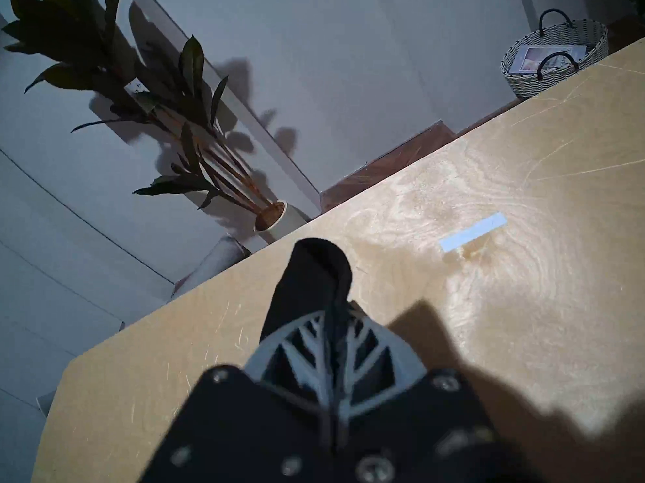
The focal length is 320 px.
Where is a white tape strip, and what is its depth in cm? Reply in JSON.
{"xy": [472, 232], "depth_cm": 20.2}
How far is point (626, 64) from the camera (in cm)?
20.6
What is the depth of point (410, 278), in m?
0.21
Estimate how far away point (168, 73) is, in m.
1.17
